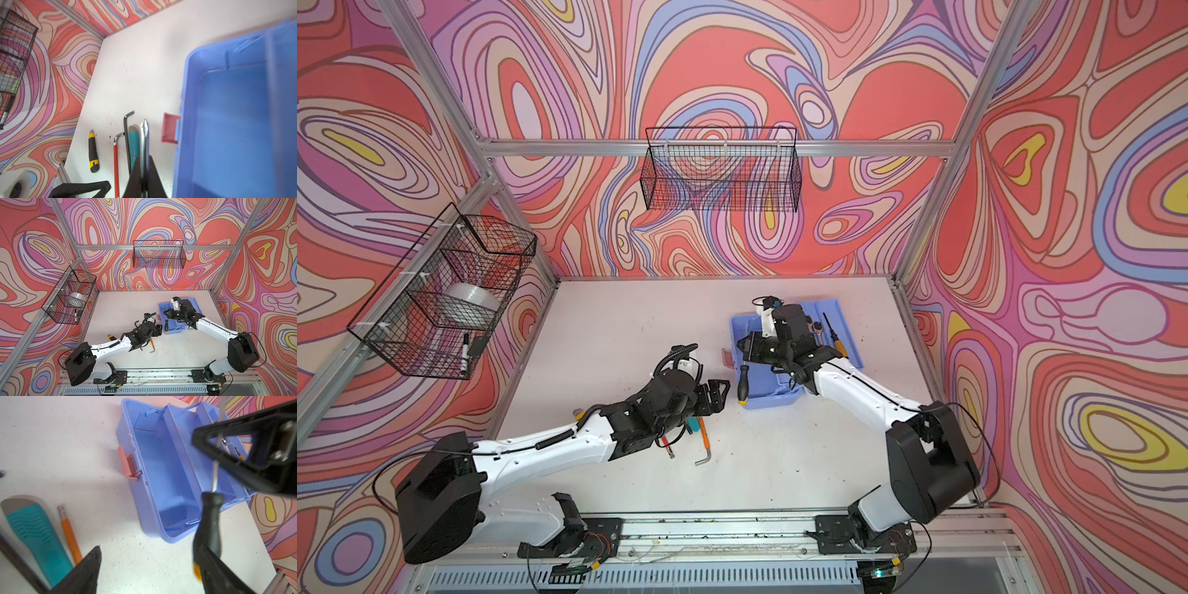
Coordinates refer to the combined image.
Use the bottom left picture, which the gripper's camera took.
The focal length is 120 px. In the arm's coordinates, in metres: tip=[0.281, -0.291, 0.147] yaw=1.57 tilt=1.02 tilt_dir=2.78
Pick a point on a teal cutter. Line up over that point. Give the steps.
Teal cutter: pixel (38, 534)
Where the gripper would land: (106, 551)
Error right in the picture ≈ -0.094 m
Error up in the picture ≈ 0.020 m
Picture right, in the arm's axes = (cos(yaw), sin(yaw)) = (cos(1.57), sin(1.57)) = (0.001, 1.000)
Picture up, in the arm's axes = (-sin(yaw), cos(yaw)) = (-1.000, 0.001)
Move = error right × picture right + error up × picture up = -0.094 × (0.001, 1.000) + 0.020 × (-1.000, 0.001) = (-0.020, -0.094) m
New position = tip + move = (0.281, -0.291) + (-0.020, -0.094) = (0.261, -0.385) m
Distance to move = √((-0.020)² + (-0.094)²) = 0.096 m
Lined up already (within 0.02 m)? 0.096 ≥ 0.02, so no
